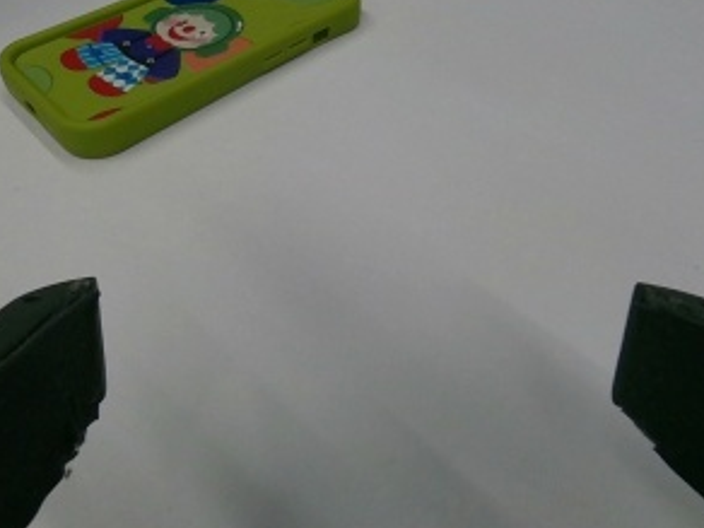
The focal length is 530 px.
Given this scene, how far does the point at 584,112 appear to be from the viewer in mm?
217

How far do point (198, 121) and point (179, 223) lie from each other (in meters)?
0.052

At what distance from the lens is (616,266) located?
0.170 metres

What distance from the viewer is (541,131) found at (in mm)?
208

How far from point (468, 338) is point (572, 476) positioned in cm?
4.1

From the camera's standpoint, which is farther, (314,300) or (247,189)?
(247,189)

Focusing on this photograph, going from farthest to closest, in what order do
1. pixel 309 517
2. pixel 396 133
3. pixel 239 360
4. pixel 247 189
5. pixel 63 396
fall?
pixel 396 133 → pixel 247 189 → pixel 239 360 → pixel 309 517 → pixel 63 396

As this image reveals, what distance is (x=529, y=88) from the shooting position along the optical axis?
225 mm

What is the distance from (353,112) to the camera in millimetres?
210

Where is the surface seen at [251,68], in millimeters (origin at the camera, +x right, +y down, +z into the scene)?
(-42, -81, 214)

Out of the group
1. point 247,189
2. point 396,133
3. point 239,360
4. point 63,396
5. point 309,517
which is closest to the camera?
point 63,396

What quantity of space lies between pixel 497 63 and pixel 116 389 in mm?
202

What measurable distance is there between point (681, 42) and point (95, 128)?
260 millimetres

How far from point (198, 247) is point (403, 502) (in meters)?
0.095

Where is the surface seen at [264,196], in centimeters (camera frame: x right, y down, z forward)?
(-3.1, -2.3, 18.0)

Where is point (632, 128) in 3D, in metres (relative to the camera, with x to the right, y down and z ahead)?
(0.109, -0.053, 0.212)

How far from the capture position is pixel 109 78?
0.196 m

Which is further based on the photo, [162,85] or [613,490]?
[162,85]

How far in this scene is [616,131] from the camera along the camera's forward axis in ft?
0.693

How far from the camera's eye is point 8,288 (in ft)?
0.495

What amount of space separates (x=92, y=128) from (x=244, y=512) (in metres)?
0.136

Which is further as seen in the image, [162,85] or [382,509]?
[162,85]

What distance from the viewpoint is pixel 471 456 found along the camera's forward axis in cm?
13.2
